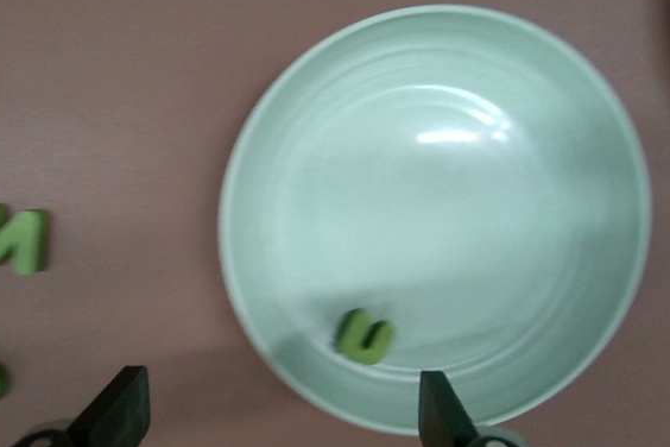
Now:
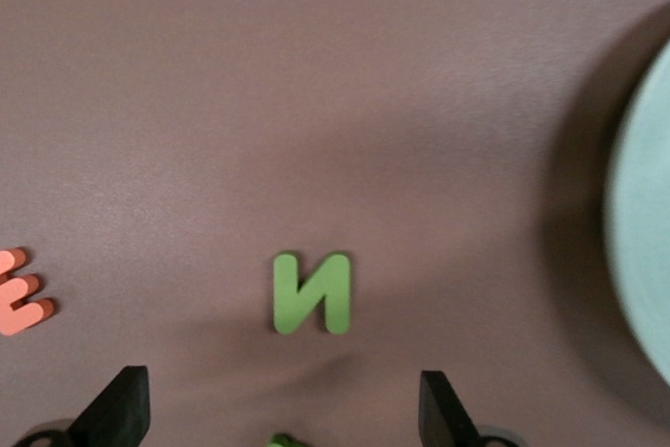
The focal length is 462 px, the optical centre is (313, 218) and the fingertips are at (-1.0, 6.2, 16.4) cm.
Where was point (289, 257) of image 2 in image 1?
out of view
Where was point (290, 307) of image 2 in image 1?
out of view
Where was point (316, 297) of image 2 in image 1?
[8, 243]
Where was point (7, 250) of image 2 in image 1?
out of view
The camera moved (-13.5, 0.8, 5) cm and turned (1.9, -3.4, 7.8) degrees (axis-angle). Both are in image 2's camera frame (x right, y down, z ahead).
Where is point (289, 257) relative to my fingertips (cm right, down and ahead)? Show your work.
In image 1: out of view, so can't triangulate
Depth by eye ≈ 18.1 cm
Right of the camera = (x - centre x) × depth / focal length = (289 - 313) × 18.1 / 462 = -0.9 cm
Down from the camera = (y - centre y) × depth / focal length = (257 - 218) × 18.1 / 462 = 1.5 cm
From the fingertips = (right, down, depth) - fingertips = (-0.9, 1.5, 18.1) - (-1.0, 6.2, 16.4) = (0.1, -4.7, 1.7) cm
If I closed now, would that point be between the fingertips? no
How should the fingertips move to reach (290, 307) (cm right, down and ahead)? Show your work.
In image 1: out of view, so can't triangulate
Depth by eye ≈ 18.2 cm
Right of the camera = (x - centre x) × depth / focal length = (290 - 313) × 18.2 / 462 = -0.9 cm
Down from the camera = (y - centre y) × depth / focal length = (307 - 218) × 18.2 / 462 = 3.5 cm
From the fingertips = (right, down, depth) - fingertips = (-0.9, 3.5, 18.2) - (-1.0, 6.2, 16.4) = (0.1, -2.7, 1.8) cm
If I closed now, would that point be between the fingertips? no
